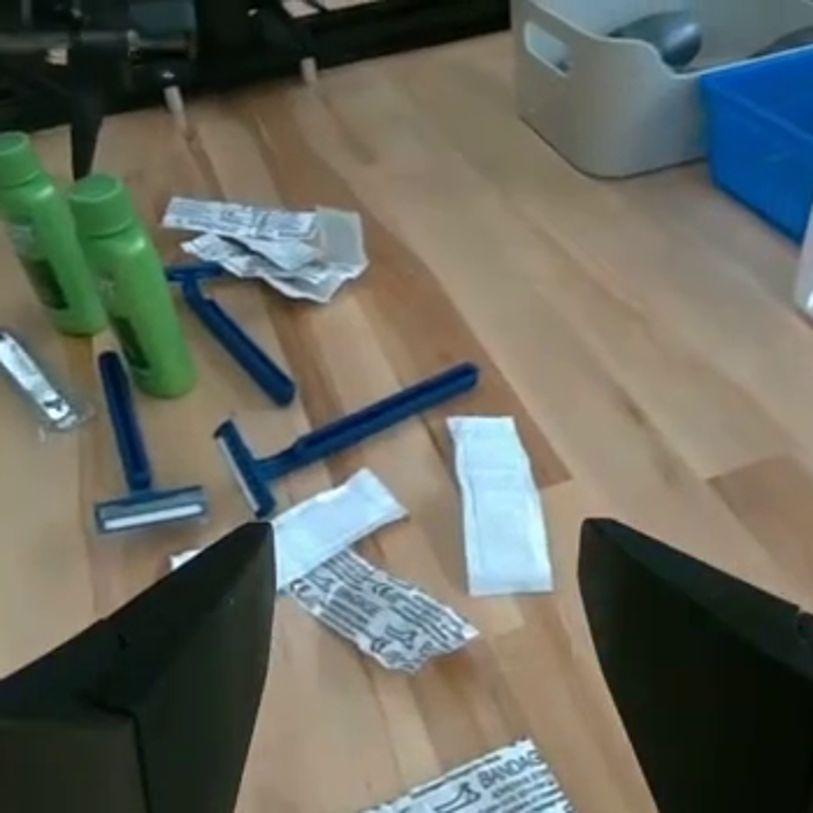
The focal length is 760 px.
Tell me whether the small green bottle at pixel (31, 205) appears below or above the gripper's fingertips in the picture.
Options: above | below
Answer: above
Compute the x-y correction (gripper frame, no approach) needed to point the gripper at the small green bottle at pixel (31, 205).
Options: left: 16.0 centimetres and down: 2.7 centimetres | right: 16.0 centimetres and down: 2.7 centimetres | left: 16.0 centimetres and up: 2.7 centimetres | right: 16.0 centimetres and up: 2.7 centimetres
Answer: left: 16.0 centimetres and up: 2.7 centimetres
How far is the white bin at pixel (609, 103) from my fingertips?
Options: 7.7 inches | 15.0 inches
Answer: 15.0 inches
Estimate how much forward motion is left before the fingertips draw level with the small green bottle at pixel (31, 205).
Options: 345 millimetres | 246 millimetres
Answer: 246 millimetres
